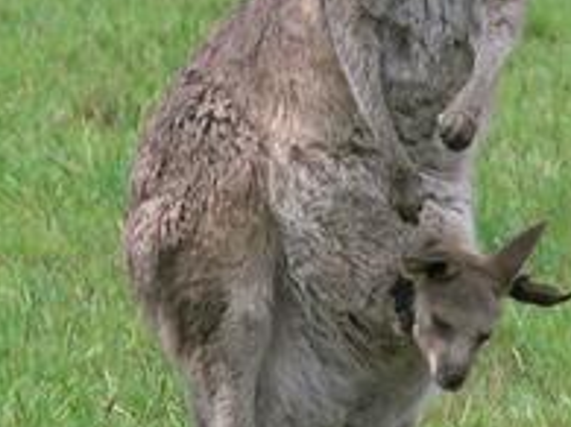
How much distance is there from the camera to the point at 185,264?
13606 millimetres

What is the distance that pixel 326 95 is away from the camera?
13.9 meters

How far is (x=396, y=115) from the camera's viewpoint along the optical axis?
14.1m

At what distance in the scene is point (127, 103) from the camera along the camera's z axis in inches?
1038

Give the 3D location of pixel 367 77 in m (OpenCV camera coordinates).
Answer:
(0.20, -0.32, 13.88)

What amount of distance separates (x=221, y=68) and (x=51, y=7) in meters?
17.1

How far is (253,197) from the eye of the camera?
13611 mm

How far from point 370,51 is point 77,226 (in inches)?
324

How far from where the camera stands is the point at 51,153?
958 inches

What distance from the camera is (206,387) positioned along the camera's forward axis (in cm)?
1360

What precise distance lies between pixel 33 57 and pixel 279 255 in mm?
15200

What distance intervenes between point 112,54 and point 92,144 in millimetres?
4195

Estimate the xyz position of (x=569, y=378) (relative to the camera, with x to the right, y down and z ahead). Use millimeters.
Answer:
(921, 536, 18883)

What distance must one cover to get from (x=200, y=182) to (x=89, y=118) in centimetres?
1240

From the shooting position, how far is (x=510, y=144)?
2482 centimetres

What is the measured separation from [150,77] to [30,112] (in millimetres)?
1547

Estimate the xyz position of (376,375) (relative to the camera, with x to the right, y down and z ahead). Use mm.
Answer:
(211, 377, 13515)

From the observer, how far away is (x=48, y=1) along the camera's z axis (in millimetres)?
31693
